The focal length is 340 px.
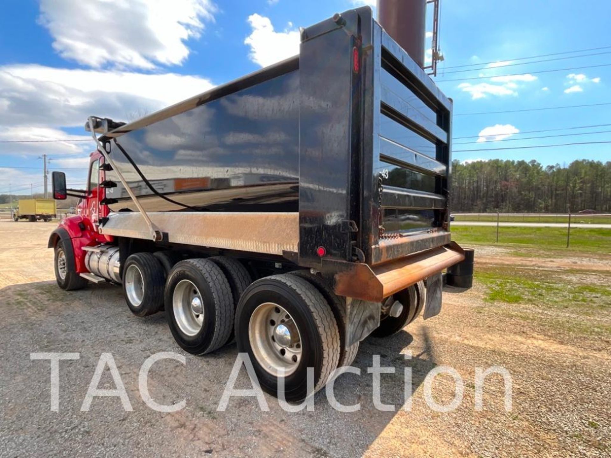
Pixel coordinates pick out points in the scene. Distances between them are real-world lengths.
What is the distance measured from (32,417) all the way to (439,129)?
15.7ft

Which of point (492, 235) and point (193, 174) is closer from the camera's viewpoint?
point (193, 174)

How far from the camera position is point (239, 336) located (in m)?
3.09

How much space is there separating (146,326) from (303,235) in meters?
3.18

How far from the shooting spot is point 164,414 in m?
2.62

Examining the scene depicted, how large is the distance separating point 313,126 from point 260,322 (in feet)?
5.80

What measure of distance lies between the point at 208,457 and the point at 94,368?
1895mm

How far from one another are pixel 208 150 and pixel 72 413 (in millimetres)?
2665

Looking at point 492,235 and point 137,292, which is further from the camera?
point 492,235

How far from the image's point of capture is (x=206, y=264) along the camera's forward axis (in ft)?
11.9

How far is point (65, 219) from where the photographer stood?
23.0 ft

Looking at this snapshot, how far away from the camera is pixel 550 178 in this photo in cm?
7275

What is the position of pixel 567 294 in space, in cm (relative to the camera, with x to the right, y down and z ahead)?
(470, 117, 604)

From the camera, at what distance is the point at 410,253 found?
312 cm

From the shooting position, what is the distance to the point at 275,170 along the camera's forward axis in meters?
3.02

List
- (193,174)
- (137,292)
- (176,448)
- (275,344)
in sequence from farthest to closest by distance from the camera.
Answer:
(137,292), (193,174), (275,344), (176,448)

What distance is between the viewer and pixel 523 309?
5.19 m

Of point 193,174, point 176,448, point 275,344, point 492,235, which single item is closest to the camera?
point 176,448

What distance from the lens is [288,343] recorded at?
9.45 ft

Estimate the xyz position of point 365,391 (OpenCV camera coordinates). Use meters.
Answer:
(0.53, 1.44, 2.99)

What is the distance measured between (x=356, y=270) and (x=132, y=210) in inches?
168

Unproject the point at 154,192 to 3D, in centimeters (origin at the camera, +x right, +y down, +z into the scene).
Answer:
(-208, -50, 464)

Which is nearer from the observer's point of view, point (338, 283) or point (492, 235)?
point (338, 283)
